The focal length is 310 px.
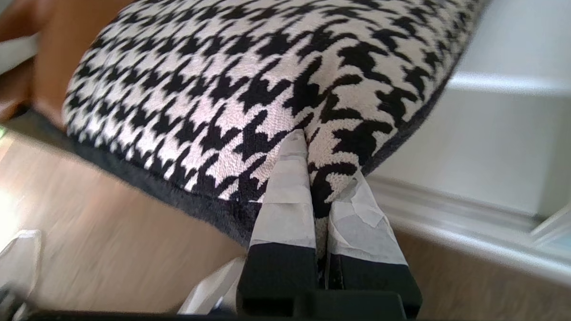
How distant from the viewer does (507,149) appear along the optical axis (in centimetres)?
64.6

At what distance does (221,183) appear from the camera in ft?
0.630

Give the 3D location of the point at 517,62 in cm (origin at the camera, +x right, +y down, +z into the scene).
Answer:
(21.9, -9.3, 28.7)

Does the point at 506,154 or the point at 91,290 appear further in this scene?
the point at 91,290

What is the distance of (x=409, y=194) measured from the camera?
27.65 inches

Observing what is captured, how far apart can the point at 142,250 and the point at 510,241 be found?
3.883 feet

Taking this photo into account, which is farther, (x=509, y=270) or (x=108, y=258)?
(x=108, y=258)

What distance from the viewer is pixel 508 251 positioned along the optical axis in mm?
606

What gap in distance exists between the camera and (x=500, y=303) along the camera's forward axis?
63.5 cm

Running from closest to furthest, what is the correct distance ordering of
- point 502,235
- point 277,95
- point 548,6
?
point 277,95
point 548,6
point 502,235

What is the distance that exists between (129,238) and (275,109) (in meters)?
1.289

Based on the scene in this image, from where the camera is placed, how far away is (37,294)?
1419 millimetres

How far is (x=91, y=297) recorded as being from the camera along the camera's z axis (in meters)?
1.233

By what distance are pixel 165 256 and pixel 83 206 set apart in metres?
0.664

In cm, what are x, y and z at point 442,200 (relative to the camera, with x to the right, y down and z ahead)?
(34.2, 8.8, 66.9)

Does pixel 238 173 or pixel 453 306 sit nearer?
pixel 238 173

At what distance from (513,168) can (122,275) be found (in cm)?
132.9

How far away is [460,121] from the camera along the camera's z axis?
707 mm

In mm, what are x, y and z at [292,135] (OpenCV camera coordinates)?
(4, -14, 174)

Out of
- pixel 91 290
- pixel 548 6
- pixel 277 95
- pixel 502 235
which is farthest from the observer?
pixel 91 290

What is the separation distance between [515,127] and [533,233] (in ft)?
0.733

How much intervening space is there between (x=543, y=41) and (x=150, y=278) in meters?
1.247

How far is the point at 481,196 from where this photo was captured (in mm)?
638
